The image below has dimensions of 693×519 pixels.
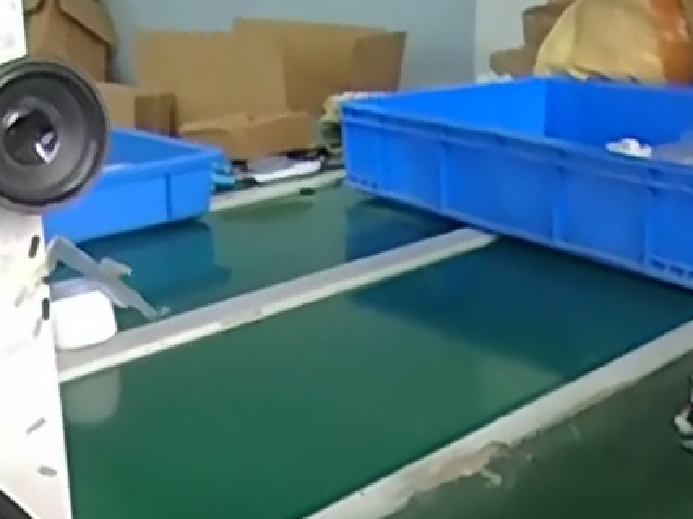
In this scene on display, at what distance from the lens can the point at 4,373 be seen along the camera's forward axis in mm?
395

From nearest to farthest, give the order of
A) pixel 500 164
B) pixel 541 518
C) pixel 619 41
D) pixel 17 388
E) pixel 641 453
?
pixel 17 388
pixel 541 518
pixel 641 453
pixel 500 164
pixel 619 41

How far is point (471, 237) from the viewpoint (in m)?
1.138

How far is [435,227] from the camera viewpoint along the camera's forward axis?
1.260 metres

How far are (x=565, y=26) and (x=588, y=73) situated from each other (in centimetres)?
9.4

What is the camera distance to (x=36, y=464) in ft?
1.355

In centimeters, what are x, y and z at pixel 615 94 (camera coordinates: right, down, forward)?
(37.5, -22.9, 139.4)

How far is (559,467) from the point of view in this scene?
625 mm

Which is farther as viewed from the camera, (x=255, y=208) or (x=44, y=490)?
(x=255, y=208)

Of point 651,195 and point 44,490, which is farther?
point 651,195

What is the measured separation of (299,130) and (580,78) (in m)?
0.434

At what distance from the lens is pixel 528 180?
1.080m

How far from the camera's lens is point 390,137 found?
4.095ft

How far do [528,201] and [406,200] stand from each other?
0.196 m

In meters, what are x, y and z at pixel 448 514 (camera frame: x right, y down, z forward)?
(0.058, 0.144, 0.565)

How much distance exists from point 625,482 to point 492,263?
1.795ft

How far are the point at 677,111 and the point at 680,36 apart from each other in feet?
0.763

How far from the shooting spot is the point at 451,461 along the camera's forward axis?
0.622 metres

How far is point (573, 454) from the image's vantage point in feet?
2.091

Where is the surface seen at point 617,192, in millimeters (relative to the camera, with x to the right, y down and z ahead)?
(267, -66, 984)

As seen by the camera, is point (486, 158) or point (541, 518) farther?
point (486, 158)

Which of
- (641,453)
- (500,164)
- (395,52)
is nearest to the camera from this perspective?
(641,453)

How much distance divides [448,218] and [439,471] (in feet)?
2.041
